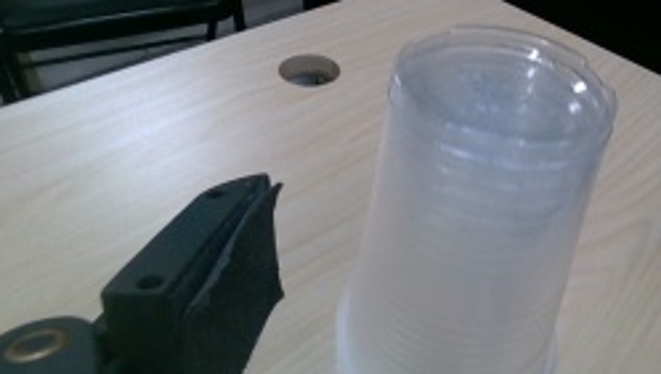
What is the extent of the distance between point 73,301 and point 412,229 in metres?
0.233

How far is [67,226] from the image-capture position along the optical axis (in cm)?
34.7

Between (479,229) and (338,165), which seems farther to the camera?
(338,165)

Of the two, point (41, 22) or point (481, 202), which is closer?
point (481, 202)

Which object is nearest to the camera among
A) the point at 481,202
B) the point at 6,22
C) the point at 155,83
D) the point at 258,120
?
the point at 481,202

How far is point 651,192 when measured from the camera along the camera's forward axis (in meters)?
0.373

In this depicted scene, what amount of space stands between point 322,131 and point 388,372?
0.884ft

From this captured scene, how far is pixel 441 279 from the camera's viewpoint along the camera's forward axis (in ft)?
0.449

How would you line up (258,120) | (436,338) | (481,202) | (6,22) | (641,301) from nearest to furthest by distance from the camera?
(481,202), (436,338), (641,301), (258,120), (6,22)

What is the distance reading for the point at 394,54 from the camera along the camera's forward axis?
0.500 m

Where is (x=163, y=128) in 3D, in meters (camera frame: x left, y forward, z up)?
(0.112, 0.415, 0.040)

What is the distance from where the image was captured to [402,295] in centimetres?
14.7

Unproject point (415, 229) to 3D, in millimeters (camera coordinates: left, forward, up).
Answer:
(-20, 134, -10)

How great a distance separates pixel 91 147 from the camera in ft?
1.303

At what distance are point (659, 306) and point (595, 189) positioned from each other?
0.318 ft

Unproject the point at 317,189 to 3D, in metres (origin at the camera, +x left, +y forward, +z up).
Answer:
(0.007, 0.371, -0.002)

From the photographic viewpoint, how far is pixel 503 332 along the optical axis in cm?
14.5

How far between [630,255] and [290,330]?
20.7 cm

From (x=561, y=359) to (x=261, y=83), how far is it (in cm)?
29.8

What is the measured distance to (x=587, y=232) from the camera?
0.344m

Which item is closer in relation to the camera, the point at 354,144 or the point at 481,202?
the point at 481,202

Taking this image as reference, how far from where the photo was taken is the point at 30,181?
0.373m

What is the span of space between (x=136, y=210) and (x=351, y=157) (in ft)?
0.446
